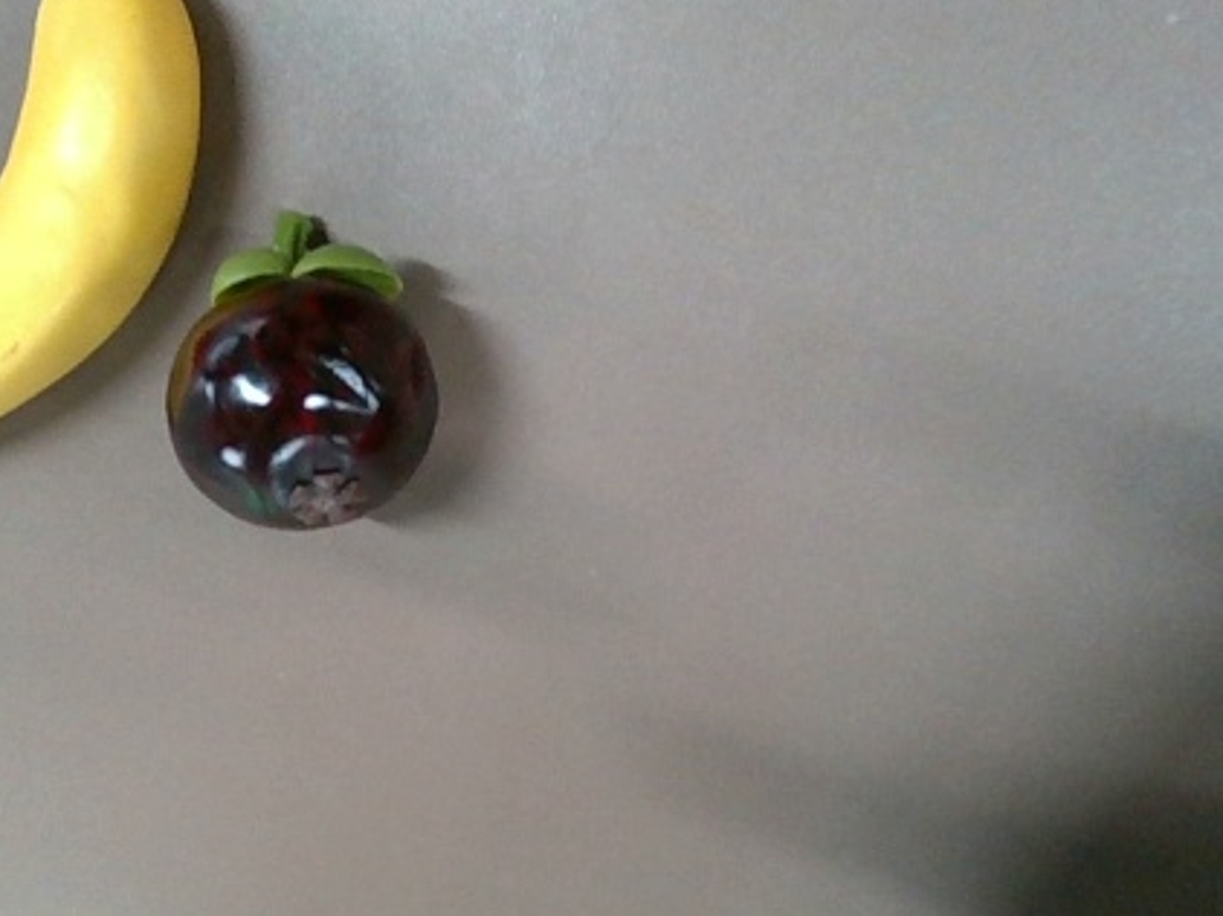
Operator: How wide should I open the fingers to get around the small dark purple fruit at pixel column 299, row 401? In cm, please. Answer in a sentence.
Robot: For the small dark purple fruit at pixel column 299, row 401, the width is 5.9 cm.
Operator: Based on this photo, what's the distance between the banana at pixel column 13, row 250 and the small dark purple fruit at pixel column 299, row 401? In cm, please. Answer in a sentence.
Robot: The small dark purple fruit at pixel column 299, row 401 lies at a distance from the banana at pixel column 13, row 250 of about 8.5 cm.
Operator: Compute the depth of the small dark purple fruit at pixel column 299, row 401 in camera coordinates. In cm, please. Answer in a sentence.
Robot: From the viewpoint of this photo, the small dark purple fruit at pixel column 299, row 401 is 23.8 cm away.
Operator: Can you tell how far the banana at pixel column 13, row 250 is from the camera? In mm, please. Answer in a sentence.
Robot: The estimated depth of the banana at pixel column 13, row 250 from the camera is 261 mm.
